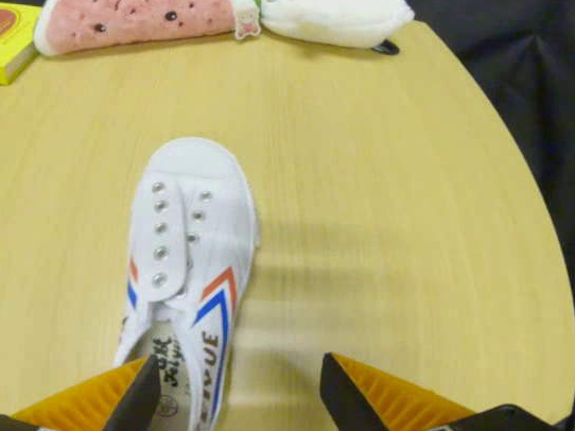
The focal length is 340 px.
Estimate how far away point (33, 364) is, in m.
0.177
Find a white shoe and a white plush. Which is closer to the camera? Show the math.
White shoe: at (196, 224), depth ~ 20.8 cm
White plush: at (328, 6), depth ~ 31.5 cm
Depths: 20.8 < 31.5
Closer to the camera: white shoe
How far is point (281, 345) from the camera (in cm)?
20.0
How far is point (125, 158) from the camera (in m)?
0.285
